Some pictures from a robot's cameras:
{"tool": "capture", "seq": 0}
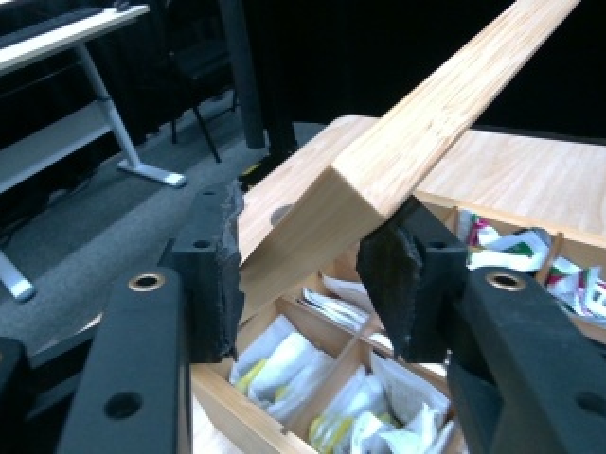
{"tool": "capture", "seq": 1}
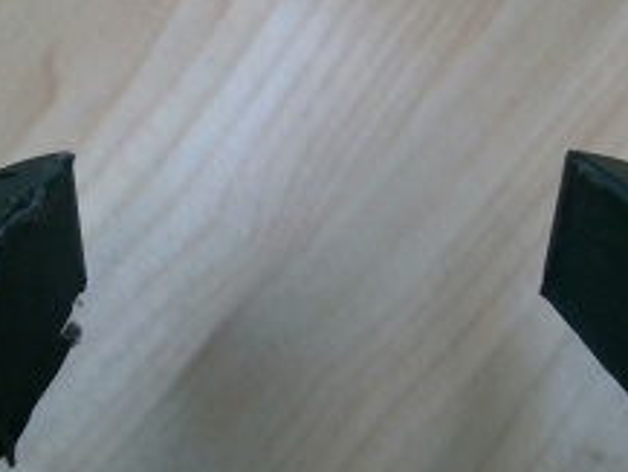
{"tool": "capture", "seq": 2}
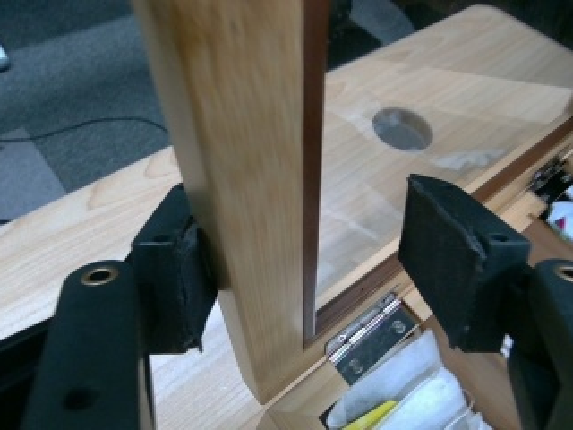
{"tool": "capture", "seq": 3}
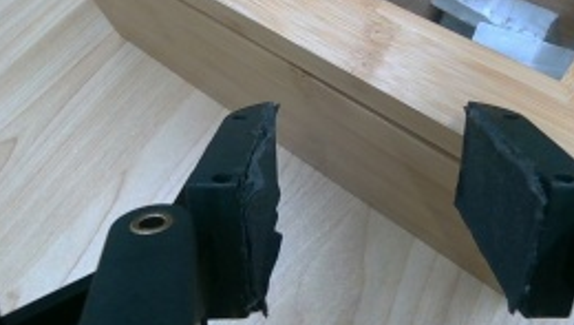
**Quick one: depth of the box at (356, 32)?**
0.4 feet

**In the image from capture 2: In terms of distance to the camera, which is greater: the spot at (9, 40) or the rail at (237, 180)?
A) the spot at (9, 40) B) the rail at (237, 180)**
A

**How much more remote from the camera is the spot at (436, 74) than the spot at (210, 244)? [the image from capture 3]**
0.1 feet

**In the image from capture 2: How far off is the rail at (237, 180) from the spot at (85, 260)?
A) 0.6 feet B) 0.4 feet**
A

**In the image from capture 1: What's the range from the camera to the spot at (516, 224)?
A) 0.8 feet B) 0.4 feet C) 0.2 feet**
B

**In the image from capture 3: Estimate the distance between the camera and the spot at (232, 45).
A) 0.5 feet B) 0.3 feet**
A

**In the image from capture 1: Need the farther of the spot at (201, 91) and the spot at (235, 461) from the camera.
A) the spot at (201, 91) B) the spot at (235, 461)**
A

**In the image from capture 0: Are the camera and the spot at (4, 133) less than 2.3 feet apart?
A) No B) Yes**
A

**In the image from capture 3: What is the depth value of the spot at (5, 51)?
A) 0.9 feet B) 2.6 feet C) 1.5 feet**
A

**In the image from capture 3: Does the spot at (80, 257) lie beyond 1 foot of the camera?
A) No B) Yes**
A

